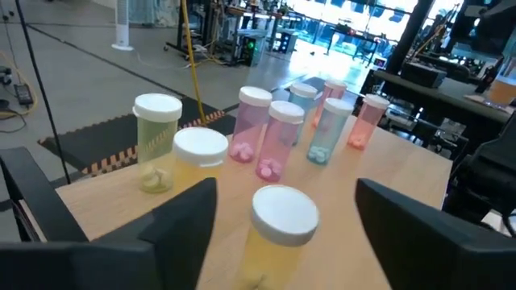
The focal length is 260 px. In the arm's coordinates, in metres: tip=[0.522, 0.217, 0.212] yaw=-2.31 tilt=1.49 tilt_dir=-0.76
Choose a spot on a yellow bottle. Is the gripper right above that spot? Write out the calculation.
Yellow bottle: pixel (280, 234)
Going straight down, the gripper lands at: (284, 193)
Error right in the image: about -0.002 m
Error up in the image: about -0.021 m
Image right, in the arm's axes = (cos(yaw), sin(yaw)) = (cos(-2.31), sin(-2.31)) = (-0.674, -0.739)
Image up, in the arm's axes = (-sin(yaw), cos(yaw)) = (0.739, -0.674)
Move = error right * image right + error up * image up = -0.002 * (-0.674, -0.739) + (-0.021) * (0.739, -0.674) = (-0.014, 0.016) m
Goal = tip + move = (0.522, 0.217) + (-0.014, 0.016) = (0.508, 0.233) m
Distance to move = sqrt((-0.014)^2 + 0.016^2) = 0.021 m
Lined up (within 0.02 m)? 0.021 >= 0.02, so no
